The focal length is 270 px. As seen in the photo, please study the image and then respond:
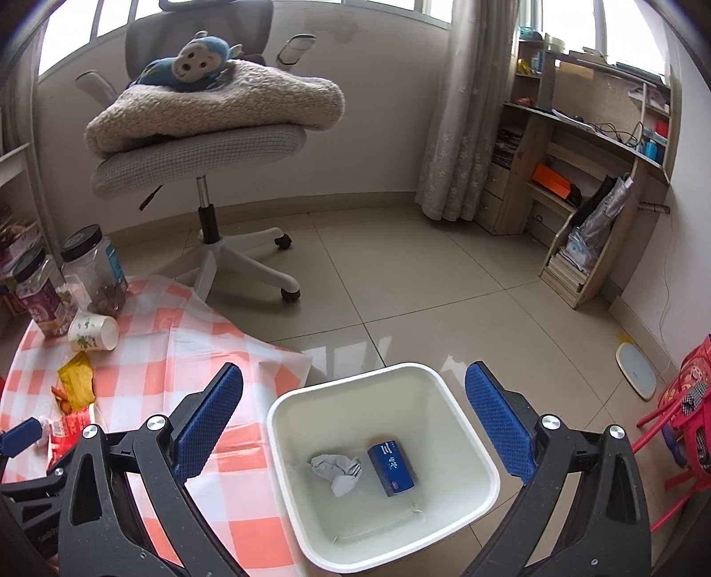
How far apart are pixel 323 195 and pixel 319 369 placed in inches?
35.97

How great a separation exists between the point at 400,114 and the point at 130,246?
1475 mm

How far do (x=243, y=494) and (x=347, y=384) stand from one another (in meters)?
0.184

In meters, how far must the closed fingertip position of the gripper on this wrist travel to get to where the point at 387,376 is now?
0.229

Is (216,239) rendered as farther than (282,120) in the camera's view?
Yes

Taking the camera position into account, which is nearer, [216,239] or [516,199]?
[216,239]

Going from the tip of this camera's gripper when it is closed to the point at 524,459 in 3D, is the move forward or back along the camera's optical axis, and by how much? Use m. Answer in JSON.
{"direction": "back", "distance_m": 0.071}

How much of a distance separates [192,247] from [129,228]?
41.7cm

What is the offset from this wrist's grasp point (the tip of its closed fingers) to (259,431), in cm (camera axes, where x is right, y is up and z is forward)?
(-10.8, -12.2, 13.4)

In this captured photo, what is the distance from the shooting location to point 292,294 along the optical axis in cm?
78.5

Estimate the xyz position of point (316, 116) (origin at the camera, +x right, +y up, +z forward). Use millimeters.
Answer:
(-82, 357, 480)

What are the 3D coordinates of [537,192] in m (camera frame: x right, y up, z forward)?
(0.973, 0.520, 1.161)

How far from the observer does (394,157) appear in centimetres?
126.9

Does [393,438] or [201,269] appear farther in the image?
[201,269]

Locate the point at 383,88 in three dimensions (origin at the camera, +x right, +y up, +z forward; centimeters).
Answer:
(13.0, 93.8, 101.8)

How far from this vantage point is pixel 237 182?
1095mm

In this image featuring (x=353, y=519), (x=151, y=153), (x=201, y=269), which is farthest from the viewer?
(x=201, y=269)

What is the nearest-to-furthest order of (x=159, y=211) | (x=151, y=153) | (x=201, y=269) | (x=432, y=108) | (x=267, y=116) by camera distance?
1. (x=151, y=153)
2. (x=267, y=116)
3. (x=201, y=269)
4. (x=159, y=211)
5. (x=432, y=108)

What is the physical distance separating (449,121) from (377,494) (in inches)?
50.64

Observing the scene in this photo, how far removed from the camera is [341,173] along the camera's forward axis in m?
1.243

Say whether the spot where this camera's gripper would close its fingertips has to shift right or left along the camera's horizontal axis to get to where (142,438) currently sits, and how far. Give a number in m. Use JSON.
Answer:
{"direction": "left", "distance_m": 0.064}

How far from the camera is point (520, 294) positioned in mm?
937

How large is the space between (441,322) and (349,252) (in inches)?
17.66

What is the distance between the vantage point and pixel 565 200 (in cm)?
99.2

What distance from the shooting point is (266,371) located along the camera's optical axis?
13.73 inches

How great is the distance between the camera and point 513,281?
3.290ft

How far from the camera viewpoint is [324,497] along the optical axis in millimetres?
393
